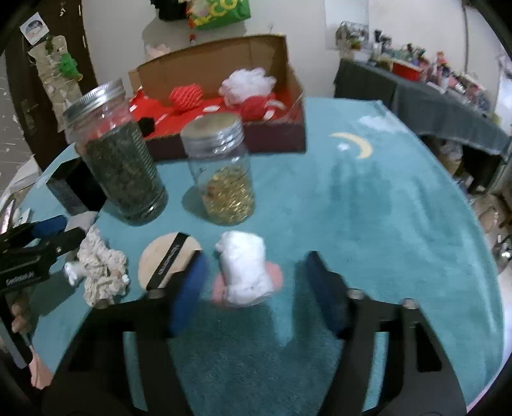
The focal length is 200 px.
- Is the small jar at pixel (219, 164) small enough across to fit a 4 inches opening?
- Yes.
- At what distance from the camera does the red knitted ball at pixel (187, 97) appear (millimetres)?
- Around 330 millimetres.
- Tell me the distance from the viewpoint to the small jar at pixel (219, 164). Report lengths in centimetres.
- Around 11.8 centimetres.
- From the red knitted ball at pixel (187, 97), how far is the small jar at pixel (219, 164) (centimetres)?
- Around 30.1 centimetres.
